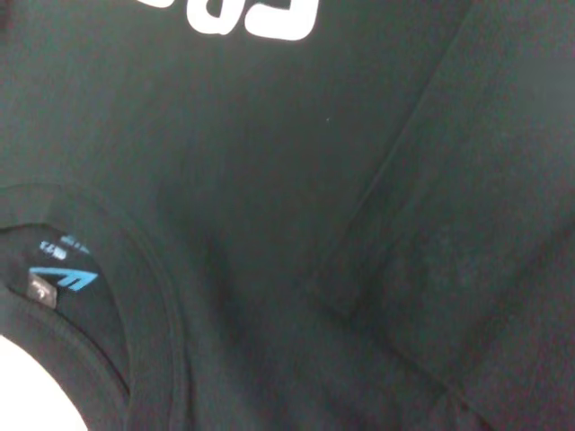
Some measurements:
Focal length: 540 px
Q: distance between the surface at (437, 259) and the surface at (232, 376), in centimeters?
Close to 9.7 cm.
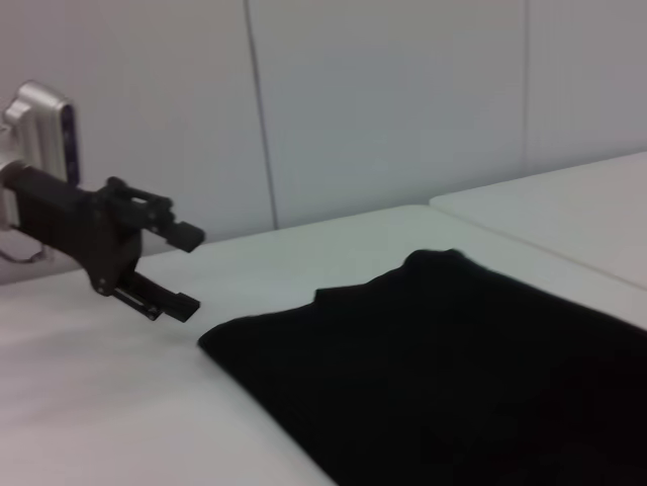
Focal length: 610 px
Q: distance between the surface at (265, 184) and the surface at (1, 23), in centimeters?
Close to 32.6 cm.
